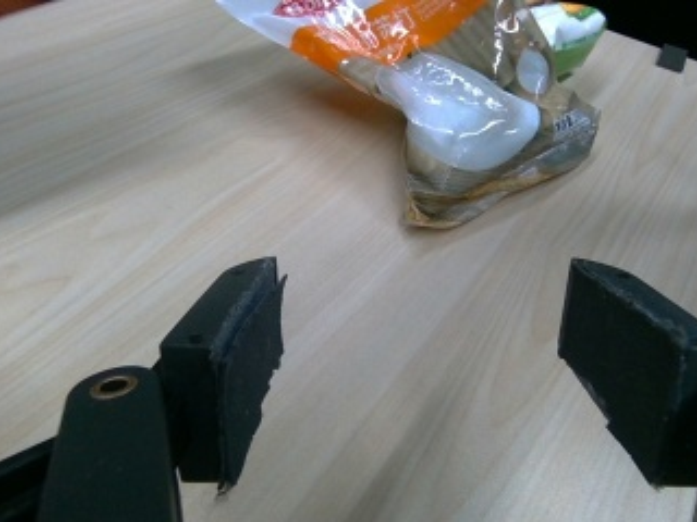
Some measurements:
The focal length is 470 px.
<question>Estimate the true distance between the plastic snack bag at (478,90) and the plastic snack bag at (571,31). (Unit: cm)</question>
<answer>11.3</answer>
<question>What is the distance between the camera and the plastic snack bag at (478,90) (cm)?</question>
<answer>24.3</answer>
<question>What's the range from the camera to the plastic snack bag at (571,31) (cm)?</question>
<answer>30.4</answer>
